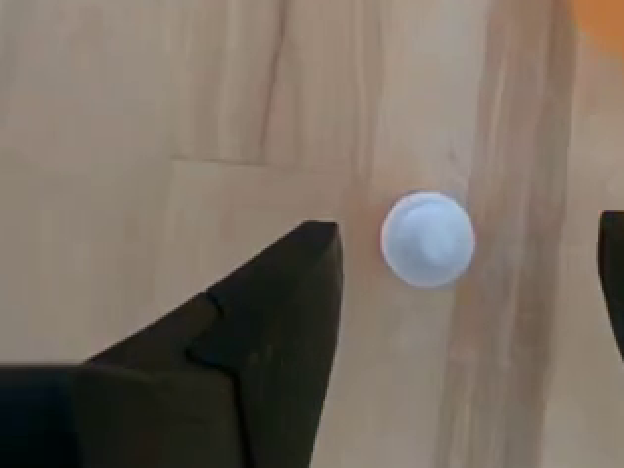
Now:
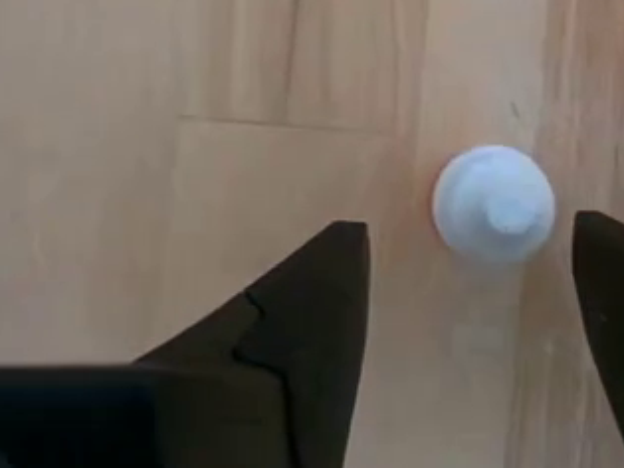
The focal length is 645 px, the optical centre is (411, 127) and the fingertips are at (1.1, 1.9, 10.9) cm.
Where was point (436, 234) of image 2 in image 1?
[383, 260]
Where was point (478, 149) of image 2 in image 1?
[419, 194]
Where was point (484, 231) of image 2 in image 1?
[421, 260]
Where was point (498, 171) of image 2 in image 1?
[433, 213]
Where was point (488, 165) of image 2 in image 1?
[426, 208]
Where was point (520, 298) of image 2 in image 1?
[450, 315]
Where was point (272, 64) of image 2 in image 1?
[253, 115]
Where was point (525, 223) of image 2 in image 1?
[455, 255]
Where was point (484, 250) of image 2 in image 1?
[421, 276]
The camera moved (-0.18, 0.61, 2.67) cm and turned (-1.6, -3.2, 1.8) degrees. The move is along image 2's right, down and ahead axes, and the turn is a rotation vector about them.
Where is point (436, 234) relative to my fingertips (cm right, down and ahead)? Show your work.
Same point in image 1: (383, 260)
Lens distortion: small
Without the rotation = (383, 260) rotated by (1.6, 3.2, -1.8) degrees = (423, 241)
Shift in x = 423 - 436 = -13 px
Pixels from centre = 423 - 411 = 12 px
Depth = (focal length × move right - pixels from centre × move ahead) / shift = (645 × (-0.18) - 12 × 2.67) / (-13) = (-116.1 - 32.04) / (-13) = -148.14 / (-13) = 11.4 cm
Right of the camera = (x - centre x) × depth / focal length = (436 - 411) × 11.4 / 645 = 0.4 cm
Down from the camera = (y - centre y) × depth / focal length = (234 - 127) × 11.4 / 645 = 1.9 cm
Offset = (right, down, depth) - fingertips = (0.4, 1.9, 11.4) - (1.1, 1.9, 10.9) = (-0.7, 0.0, 0.5) cm
Between the fingers? yes
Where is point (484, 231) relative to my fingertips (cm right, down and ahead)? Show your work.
Same point in image 1: (421, 260)
Lens distortion: small
Without the rotation = (421, 260) rotated by (1.6, 3.2, -1.8) degrees = (461, 241)
Shift in x = 461 - 484 = -23 px
Pixels from centre = 461 - 411 = 50 px
Depth = (focal length × move right - pixels from centre × move ahead) / shift = (645 × (-0.18) - 50 × 2.67) / (-23) = (-116.1 - 133.5) / (-23) = -249.6 / (-23) = 10.9 cm
Right of the camera = (x - centre x) × depth / focal length = (484 - 411) × 10.9 / 645 = 1.2 cm
Down from the camera = (y - centre y) × depth / focal length = (231 - 127) × 10.9 / 645 = 1.8 cm
Offset = (right, down, depth) - fingertips = (1.2, 1.8, 10.9) - (1.1, 1.9, 10.9) = (0.1, -0.1, 0.0) cm
Between the fingers? yes
